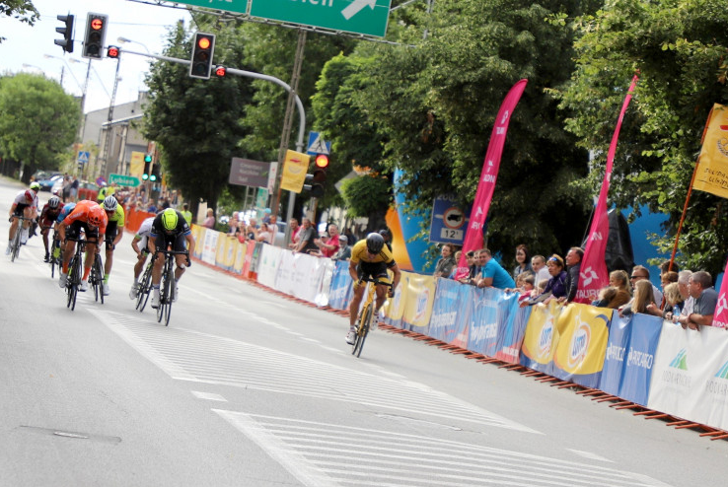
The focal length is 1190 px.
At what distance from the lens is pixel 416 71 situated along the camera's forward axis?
1234 inches

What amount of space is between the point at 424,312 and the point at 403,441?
14163 millimetres

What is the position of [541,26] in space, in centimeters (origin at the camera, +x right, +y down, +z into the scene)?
(394, -485, 2695)

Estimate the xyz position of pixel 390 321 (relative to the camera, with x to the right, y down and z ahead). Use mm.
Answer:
(552, 1660, 25300)

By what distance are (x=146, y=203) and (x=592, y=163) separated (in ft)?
130

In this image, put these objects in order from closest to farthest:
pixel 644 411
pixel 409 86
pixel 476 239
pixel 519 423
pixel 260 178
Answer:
pixel 519 423, pixel 644 411, pixel 476 239, pixel 409 86, pixel 260 178

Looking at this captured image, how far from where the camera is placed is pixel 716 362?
45.2 ft

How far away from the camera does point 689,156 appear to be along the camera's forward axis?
743 inches

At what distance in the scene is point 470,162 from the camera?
93.3 feet

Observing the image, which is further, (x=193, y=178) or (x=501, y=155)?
(x=193, y=178)

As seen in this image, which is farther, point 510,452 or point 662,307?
point 662,307

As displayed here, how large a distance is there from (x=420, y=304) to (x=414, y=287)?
58 cm

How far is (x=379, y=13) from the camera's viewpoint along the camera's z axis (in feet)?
94.7

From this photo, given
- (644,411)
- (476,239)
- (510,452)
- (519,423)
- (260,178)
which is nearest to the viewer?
(510,452)

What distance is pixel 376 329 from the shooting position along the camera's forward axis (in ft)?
80.2

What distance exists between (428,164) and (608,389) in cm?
1502

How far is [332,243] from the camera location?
107ft

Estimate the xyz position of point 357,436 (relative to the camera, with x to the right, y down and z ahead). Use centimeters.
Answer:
(-5, 150, 929)

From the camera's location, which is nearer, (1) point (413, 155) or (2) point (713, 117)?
(2) point (713, 117)

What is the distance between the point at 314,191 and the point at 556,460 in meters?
21.7

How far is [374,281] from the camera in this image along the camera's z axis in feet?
56.3

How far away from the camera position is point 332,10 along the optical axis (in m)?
28.6

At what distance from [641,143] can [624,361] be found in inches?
295
